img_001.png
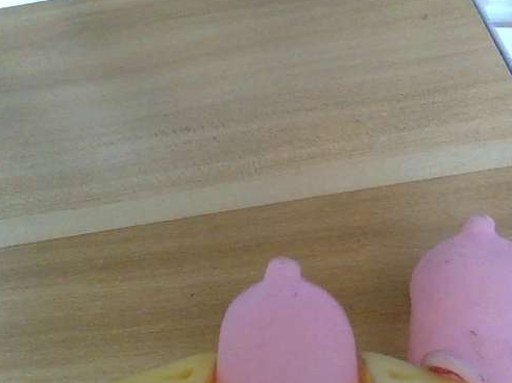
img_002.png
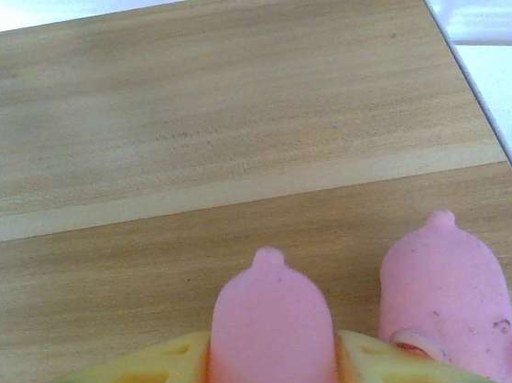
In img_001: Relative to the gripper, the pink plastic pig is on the right.
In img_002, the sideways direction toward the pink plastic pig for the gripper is right.
